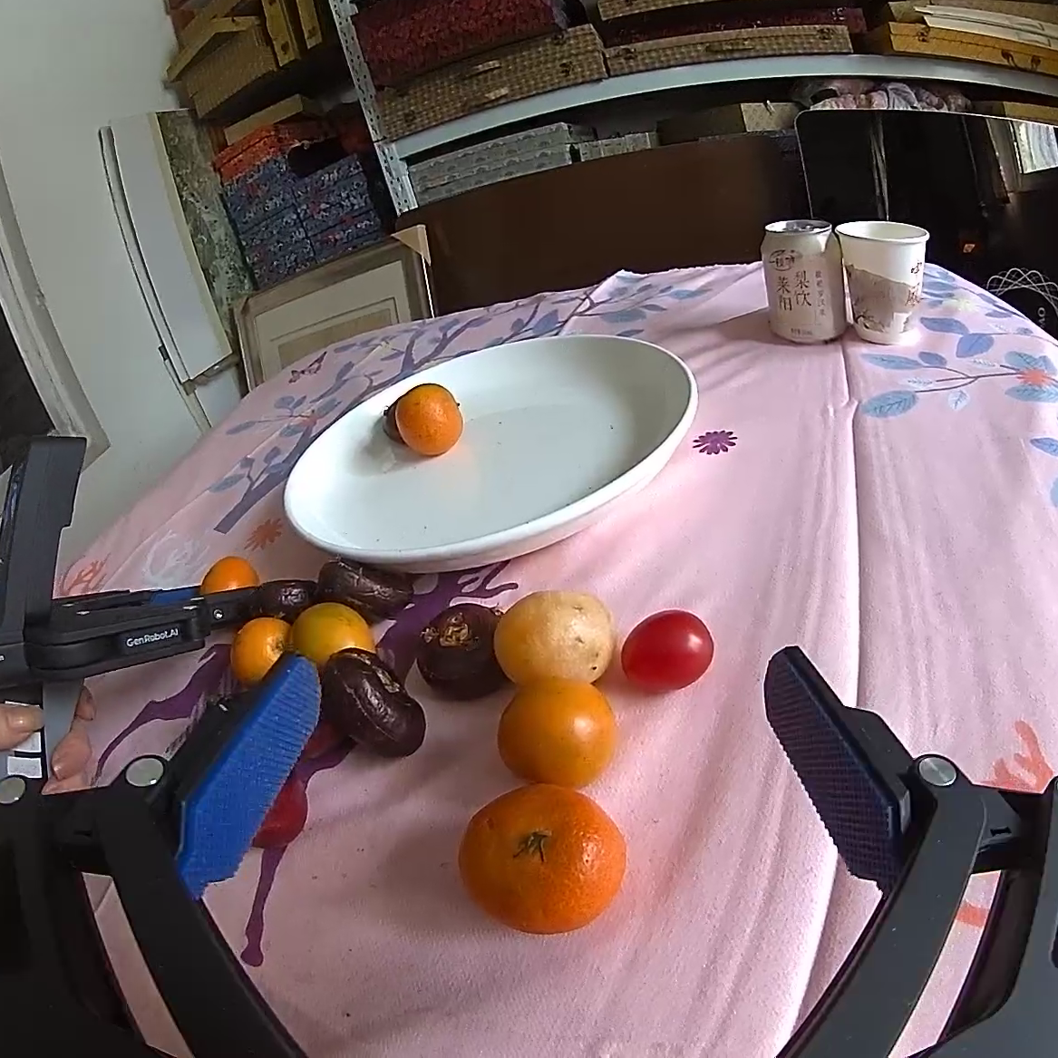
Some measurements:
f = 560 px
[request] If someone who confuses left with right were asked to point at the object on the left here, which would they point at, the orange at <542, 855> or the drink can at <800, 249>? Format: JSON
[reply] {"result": "the drink can"}
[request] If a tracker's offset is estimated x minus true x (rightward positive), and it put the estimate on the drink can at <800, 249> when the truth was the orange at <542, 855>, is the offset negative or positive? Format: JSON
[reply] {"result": "positive"}
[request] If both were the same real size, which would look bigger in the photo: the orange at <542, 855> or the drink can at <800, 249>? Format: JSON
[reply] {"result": "the orange"}
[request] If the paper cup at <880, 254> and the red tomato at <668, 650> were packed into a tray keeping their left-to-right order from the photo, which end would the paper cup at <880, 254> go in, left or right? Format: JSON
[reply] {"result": "right"}
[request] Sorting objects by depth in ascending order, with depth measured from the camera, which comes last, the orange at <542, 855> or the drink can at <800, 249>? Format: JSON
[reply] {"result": "the drink can"}
